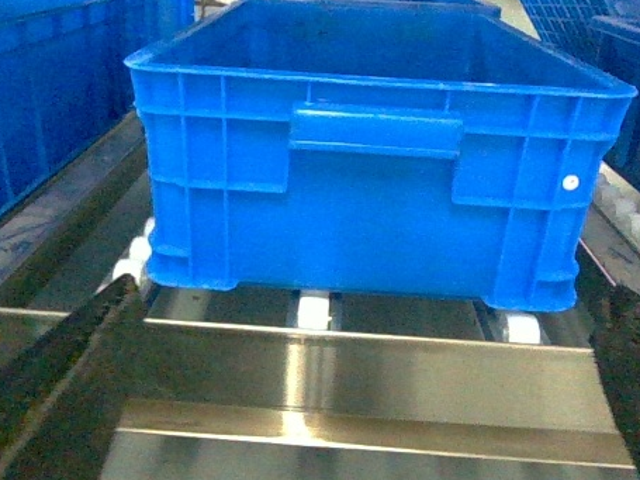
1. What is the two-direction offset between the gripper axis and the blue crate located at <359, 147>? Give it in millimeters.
right 15 millimeters / down 86 millimeters
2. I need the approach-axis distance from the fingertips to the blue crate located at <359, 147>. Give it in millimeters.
about 227 millimeters
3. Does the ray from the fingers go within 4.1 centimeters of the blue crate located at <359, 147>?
no
